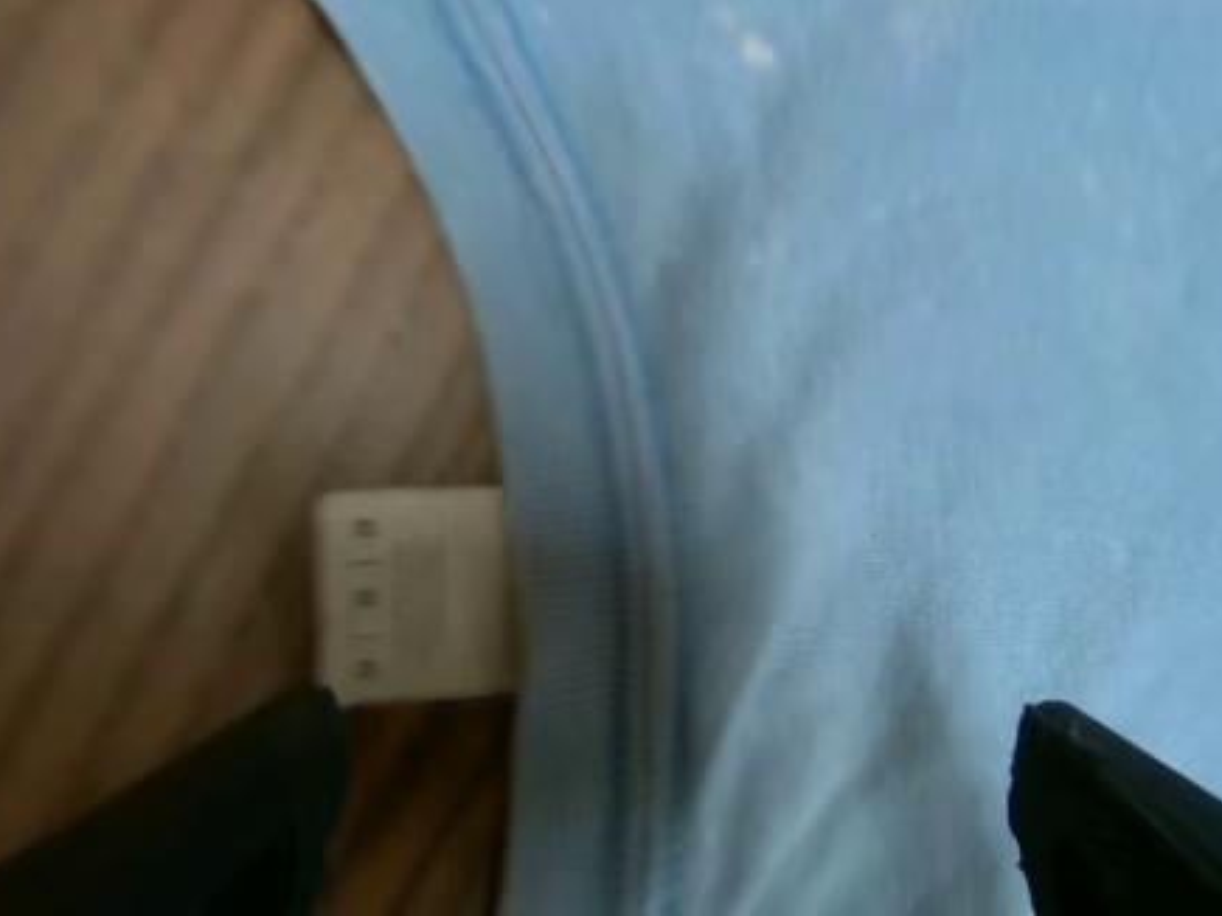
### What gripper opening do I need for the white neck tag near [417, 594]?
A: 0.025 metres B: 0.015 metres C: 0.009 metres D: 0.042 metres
A

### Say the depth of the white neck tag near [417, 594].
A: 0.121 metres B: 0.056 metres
A

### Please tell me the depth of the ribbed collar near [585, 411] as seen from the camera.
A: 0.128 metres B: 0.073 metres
A

